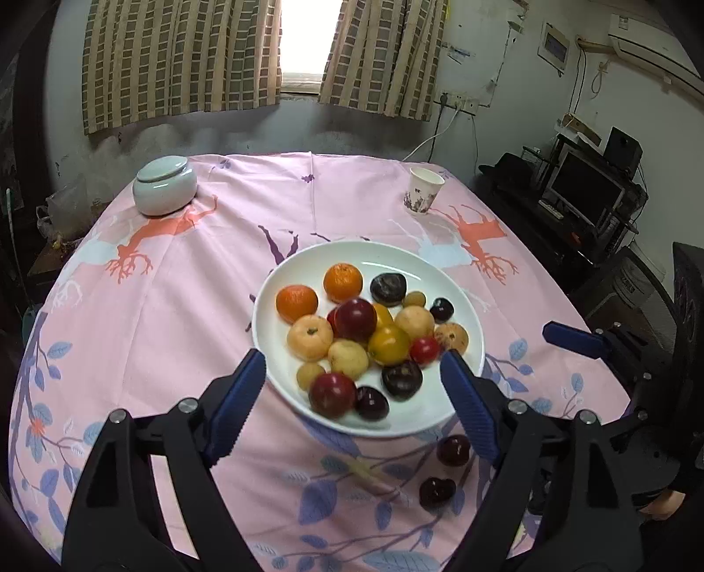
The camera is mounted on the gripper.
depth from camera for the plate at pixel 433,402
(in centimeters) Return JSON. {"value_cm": 24.3}
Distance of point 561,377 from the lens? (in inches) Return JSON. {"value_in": 11.0}
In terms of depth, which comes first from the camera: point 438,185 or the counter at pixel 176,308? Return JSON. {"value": "counter at pixel 176,308"}
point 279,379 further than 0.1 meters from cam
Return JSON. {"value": true}
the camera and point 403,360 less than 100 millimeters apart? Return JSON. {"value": false}
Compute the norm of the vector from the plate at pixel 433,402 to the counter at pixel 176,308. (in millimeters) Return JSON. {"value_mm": 308}
